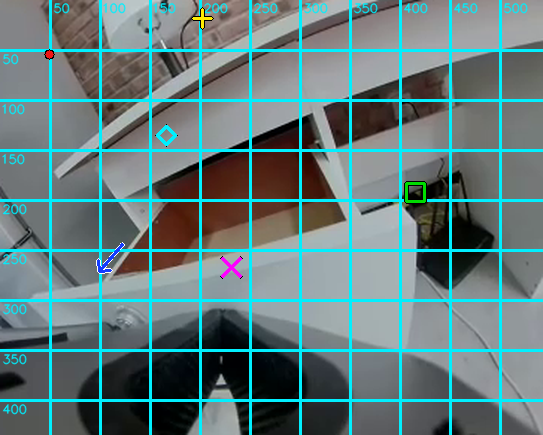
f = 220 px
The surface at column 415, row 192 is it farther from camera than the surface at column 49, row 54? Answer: Yes.
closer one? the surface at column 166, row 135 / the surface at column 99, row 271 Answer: The surface at column 166, row 135.
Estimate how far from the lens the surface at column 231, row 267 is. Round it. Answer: 0.10 m.
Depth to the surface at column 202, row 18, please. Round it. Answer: 0.56 m.
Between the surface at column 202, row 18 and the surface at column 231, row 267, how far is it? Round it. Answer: 0.85 m.
